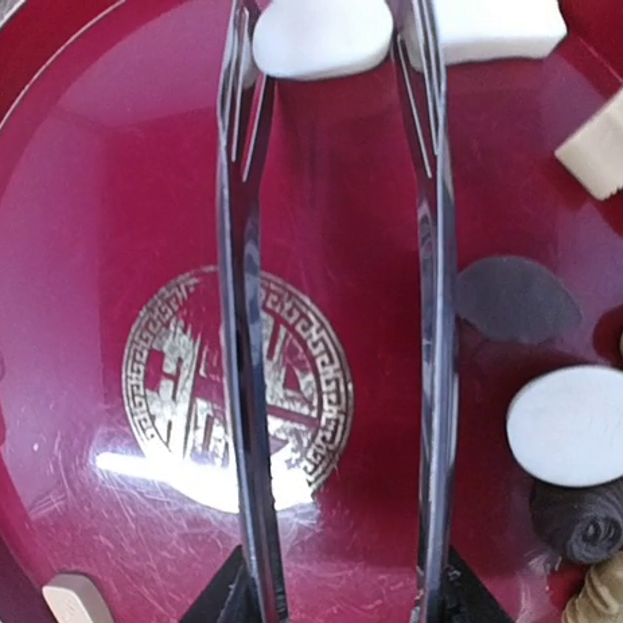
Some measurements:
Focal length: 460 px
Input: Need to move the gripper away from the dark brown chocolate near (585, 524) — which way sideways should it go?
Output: Left.
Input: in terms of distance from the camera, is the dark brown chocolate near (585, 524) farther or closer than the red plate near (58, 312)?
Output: Closer.
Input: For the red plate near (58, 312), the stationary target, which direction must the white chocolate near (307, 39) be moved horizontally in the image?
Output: Left.
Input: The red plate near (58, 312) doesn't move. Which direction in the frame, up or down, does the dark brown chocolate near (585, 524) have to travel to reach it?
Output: Up.
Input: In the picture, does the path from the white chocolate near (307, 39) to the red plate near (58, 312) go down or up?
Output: Down.
